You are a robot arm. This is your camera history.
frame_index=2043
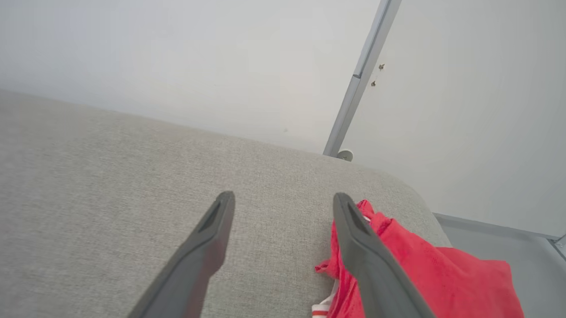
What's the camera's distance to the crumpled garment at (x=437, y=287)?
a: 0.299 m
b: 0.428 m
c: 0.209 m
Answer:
c
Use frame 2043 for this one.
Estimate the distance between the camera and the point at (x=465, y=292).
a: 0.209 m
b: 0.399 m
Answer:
a
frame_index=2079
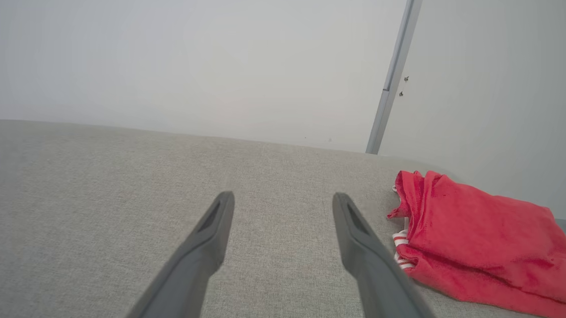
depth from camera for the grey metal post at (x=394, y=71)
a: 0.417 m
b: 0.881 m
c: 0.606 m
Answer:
c
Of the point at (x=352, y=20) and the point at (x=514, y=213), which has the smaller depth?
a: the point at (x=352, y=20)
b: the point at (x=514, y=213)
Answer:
b
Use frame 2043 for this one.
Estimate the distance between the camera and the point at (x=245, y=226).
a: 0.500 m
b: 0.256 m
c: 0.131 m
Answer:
b
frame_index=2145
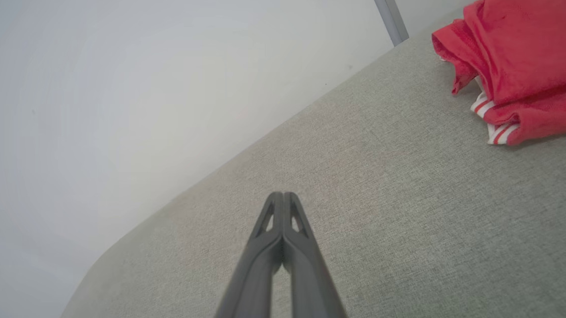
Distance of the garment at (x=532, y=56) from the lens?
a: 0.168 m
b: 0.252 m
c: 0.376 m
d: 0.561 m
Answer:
a
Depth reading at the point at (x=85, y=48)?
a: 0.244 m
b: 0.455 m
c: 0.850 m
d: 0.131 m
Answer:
b
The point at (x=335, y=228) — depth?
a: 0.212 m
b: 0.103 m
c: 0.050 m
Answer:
a
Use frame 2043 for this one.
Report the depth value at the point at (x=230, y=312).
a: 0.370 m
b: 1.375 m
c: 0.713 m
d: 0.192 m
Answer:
d
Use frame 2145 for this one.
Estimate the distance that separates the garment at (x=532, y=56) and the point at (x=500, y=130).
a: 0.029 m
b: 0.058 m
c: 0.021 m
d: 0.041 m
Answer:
b
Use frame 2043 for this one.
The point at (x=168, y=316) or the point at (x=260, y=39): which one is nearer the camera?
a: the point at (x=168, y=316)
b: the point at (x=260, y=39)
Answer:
a
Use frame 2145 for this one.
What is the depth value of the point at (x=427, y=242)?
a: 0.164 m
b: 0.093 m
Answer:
a
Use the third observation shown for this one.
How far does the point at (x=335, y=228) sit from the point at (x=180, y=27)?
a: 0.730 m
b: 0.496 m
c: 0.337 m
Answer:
b
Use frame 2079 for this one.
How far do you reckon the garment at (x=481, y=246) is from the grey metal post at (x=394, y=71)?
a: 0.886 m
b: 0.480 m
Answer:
b
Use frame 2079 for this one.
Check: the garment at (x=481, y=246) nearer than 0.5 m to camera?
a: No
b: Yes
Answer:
b
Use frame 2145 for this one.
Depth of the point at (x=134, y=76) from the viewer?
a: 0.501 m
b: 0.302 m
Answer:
a
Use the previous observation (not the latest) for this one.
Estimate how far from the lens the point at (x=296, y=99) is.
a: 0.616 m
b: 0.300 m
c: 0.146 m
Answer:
a
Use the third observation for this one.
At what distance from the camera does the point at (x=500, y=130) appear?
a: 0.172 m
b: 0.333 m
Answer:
a
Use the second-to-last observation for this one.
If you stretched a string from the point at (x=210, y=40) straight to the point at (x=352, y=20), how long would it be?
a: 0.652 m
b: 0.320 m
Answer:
b
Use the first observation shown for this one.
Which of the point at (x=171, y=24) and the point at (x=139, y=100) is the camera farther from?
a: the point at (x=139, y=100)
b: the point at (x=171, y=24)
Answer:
a
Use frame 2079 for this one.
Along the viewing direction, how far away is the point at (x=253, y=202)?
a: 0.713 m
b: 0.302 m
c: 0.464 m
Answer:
b
